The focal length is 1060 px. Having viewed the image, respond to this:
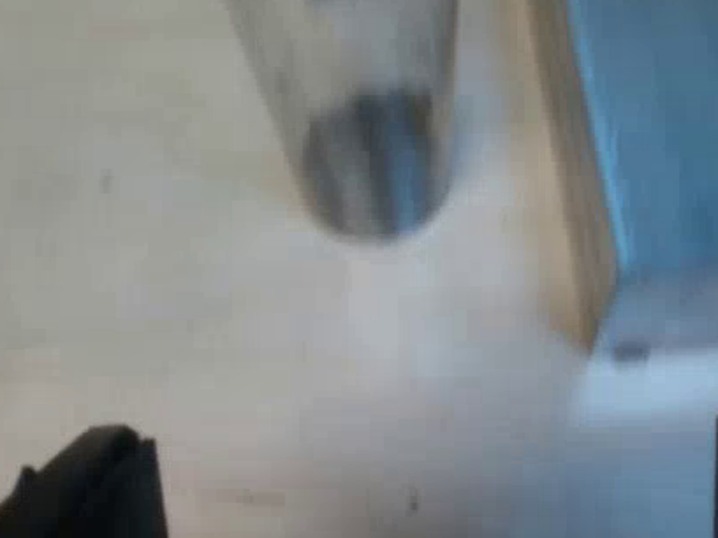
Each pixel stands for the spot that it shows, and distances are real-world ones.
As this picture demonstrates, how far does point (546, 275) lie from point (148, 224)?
0.105 meters

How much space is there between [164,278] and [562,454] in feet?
0.362

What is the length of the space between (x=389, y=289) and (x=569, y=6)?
3.24 inches

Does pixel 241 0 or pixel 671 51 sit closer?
pixel 241 0

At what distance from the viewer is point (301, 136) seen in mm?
234

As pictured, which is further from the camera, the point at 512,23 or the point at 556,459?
the point at 512,23

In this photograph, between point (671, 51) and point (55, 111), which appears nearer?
point (671, 51)

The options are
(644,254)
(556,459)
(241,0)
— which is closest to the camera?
(241,0)

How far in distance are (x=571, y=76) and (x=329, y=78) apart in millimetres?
71

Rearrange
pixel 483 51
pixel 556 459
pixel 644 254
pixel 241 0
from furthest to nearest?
pixel 483 51
pixel 556 459
pixel 644 254
pixel 241 0

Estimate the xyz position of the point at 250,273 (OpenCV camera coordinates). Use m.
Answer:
(-0.028, 0.001, 0.277)

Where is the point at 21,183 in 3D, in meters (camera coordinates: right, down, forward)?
(-0.091, -0.023, 0.295)

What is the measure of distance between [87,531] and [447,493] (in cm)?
16.0

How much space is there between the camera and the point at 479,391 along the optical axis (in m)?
0.258

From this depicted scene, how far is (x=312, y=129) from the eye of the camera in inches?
8.94

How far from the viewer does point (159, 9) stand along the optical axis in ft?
1.034

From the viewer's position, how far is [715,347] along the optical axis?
25.7 cm

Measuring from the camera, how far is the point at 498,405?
0.842 feet

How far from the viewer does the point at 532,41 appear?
0.982ft

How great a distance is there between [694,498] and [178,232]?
0.476 feet

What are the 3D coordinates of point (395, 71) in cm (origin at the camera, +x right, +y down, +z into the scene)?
(0.7, -3.9, 20.8)

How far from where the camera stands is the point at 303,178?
0.262 m

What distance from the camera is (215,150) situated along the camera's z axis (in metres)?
0.294
